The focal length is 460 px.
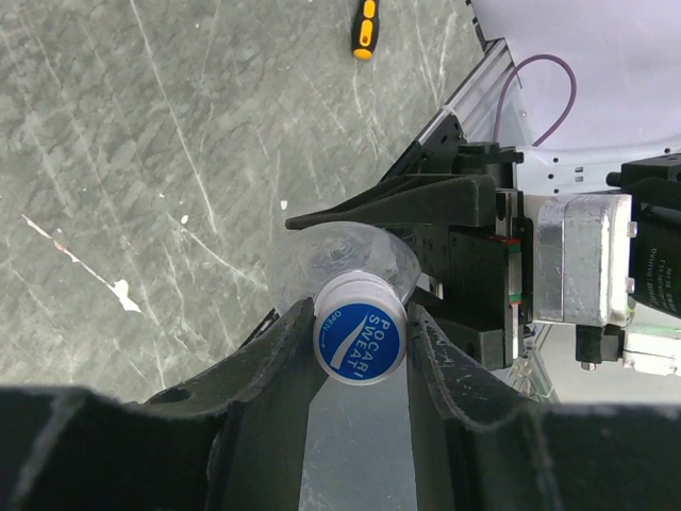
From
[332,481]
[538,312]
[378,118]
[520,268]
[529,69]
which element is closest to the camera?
[332,481]

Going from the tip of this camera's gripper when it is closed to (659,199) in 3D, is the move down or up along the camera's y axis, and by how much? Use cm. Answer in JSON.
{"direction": "up", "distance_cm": 4.7}

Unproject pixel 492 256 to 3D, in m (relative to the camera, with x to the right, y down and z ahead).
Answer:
(0.070, 0.000, 0.207)

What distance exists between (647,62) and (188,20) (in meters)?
0.61

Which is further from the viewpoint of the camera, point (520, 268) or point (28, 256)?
point (28, 256)

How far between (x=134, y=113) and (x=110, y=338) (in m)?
0.19

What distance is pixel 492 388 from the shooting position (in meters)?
0.08

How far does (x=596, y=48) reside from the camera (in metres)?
0.65

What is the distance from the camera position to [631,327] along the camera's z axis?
0.497 ft

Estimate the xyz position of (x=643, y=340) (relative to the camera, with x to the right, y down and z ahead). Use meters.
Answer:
(0.102, 0.029, 0.145)

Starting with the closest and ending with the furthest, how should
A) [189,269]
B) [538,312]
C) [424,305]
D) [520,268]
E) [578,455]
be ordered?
[578,455]
[538,312]
[520,268]
[424,305]
[189,269]

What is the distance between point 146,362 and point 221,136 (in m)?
0.22

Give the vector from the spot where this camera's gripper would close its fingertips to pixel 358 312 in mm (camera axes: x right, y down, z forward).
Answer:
(-3, -3, -22)

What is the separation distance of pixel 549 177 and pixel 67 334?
19.28 inches

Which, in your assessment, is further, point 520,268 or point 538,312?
point 520,268

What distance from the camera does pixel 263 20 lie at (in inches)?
18.15

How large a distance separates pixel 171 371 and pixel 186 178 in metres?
0.18

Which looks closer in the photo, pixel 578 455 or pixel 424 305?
pixel 578 455

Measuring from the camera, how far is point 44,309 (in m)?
0.37

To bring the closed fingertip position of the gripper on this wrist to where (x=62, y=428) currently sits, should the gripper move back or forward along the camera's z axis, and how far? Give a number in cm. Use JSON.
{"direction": "back", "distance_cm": 11.5}

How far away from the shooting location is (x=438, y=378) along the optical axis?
3.20 inches

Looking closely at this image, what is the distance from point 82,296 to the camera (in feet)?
1.28

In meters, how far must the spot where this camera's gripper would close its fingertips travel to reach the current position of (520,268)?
0.09

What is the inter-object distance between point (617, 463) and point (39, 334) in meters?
0.43

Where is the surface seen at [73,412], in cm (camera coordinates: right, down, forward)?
(-1.9, 1.2, 3.5)

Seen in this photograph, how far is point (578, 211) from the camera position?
0.14 m

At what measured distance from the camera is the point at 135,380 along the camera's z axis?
1.391 feet
